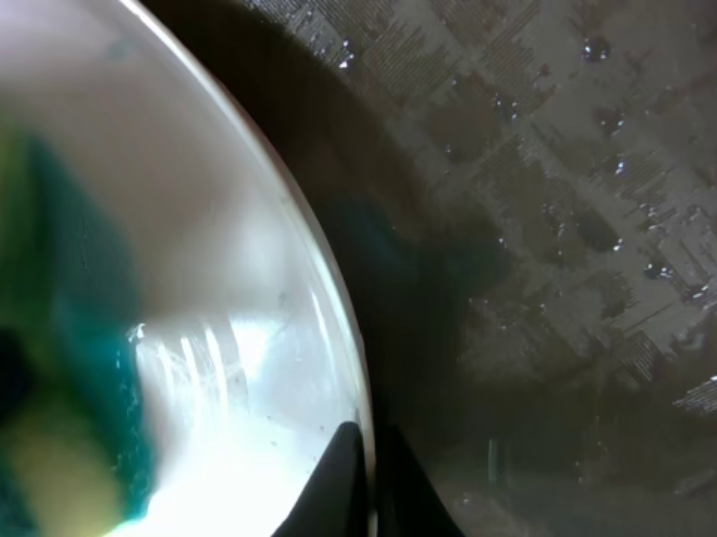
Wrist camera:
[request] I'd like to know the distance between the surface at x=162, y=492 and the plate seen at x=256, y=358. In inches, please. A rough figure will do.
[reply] roughly 2 inches
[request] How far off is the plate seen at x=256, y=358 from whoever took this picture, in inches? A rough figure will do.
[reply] roughly 4 inches
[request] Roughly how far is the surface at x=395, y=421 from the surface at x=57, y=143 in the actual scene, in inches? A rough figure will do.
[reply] roughly 4 inches
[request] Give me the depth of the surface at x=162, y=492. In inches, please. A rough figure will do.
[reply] roughly 5 inches
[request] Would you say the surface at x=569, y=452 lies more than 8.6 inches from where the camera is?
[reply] no
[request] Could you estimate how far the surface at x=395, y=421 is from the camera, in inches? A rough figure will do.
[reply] roughly 4 inches
